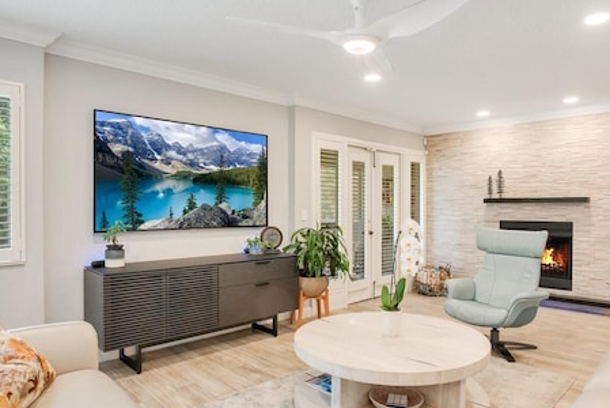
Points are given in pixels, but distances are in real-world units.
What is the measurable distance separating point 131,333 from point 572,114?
5.29 meters

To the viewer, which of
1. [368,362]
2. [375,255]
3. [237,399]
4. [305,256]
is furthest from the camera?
[375,255]

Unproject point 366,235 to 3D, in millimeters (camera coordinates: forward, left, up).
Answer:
(5691, -818, -424)

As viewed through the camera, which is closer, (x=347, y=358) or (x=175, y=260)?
(x=347, y=358)

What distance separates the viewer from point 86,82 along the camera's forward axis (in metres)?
3.53

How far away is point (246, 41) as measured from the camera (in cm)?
325

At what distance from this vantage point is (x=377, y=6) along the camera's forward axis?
2618mm

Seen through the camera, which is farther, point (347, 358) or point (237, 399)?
point (237, 399)

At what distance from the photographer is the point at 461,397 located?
2283 mm

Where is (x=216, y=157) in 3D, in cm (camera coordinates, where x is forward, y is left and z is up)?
(422, 83, 44)

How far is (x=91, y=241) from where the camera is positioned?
3.54 metres

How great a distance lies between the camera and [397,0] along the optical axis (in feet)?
8.31

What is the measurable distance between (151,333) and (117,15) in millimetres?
2226

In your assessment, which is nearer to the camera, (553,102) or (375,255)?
(553,102)

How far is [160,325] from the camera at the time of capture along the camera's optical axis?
3389mm

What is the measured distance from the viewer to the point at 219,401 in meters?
2.77

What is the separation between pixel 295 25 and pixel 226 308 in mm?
2323

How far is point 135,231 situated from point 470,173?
4.49m

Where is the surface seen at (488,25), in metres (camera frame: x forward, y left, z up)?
(2.83, -1.22, 1.18)

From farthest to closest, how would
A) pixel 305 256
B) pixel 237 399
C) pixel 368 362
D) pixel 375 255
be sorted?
pixel 375 255, pixel 305 256, pixel 237 399, pixel 368 362

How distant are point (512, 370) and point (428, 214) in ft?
11.7

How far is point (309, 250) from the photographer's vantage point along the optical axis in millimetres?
4352

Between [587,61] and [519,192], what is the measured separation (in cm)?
236
